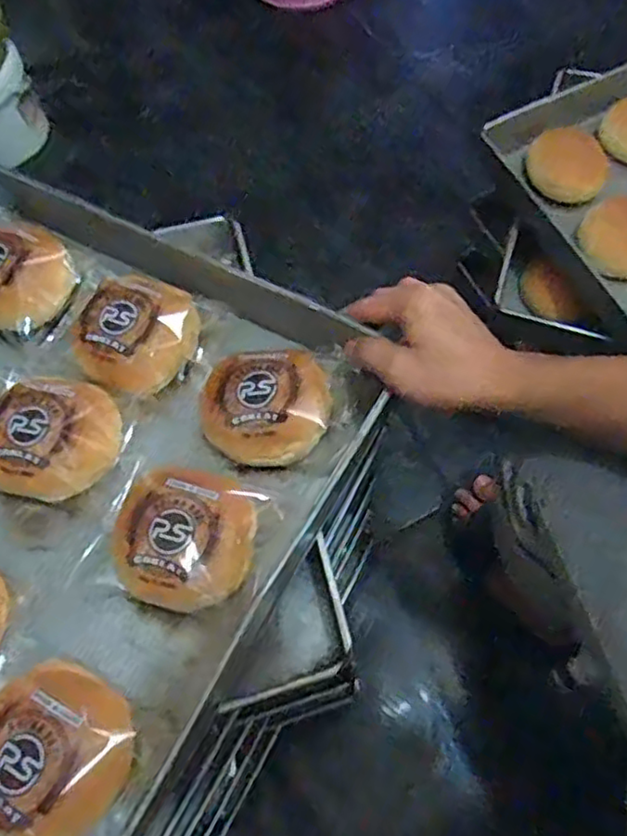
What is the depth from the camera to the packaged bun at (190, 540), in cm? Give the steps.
Edges: (204, 470), (163, 610)
Actual size parallel to the image plane: about 10.1 cm
Apparent size = sqrt((204 - 163)^2 + (610 - 470)^2) = 146 px
Focal length: about 660 px
Depth = focal length * actual size / apparent size = 660 * 10.1 / 146 = 45.7 cm
